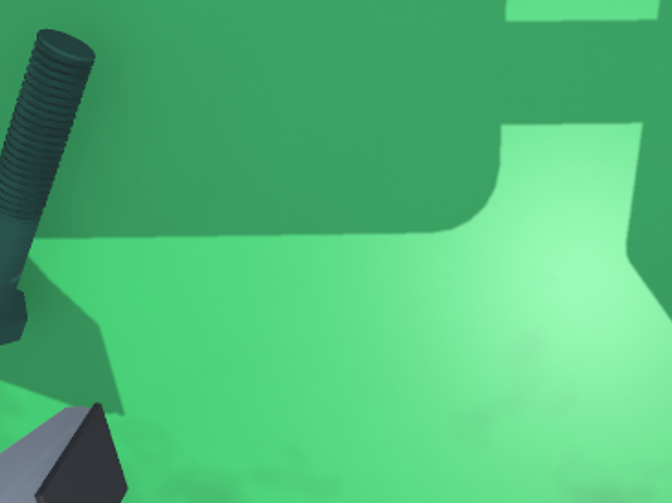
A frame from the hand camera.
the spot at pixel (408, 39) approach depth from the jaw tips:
13 mm
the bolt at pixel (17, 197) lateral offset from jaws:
49 mm to the left
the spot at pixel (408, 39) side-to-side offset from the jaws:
4 mm to the left
